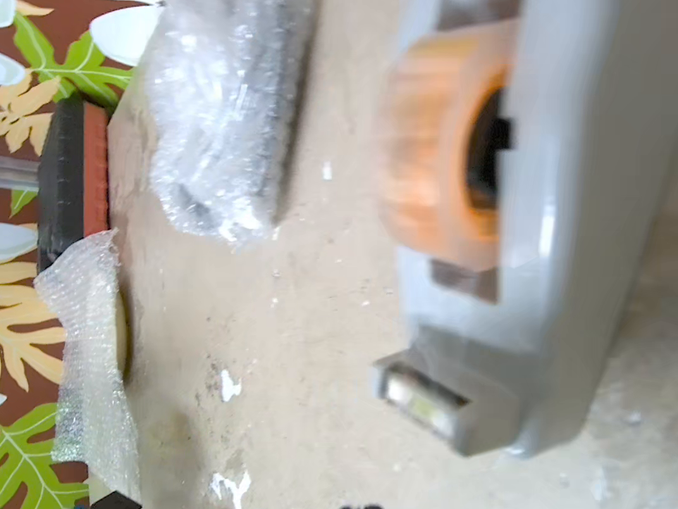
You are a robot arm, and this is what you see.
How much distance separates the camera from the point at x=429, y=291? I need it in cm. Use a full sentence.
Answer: The camera is separated from the point at x=429, y=291 by 12 cm.
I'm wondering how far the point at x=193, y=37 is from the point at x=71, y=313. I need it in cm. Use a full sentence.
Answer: The point at x=193, y=37 lies at a distance from the point at x=71, y=313 of about 58 cm.
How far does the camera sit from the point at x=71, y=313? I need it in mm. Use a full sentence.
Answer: Measured from the camera, the point at x=71, y=313 is 656 mm away.
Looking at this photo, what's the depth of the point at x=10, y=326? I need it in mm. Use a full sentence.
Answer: The point at x=10, y=326 appears at a camera distance of 723 mm.
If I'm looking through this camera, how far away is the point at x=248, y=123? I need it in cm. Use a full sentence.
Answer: The range from the camera to the point at x=248, y=123 is 22 cm.
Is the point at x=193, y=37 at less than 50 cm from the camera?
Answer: Yep.
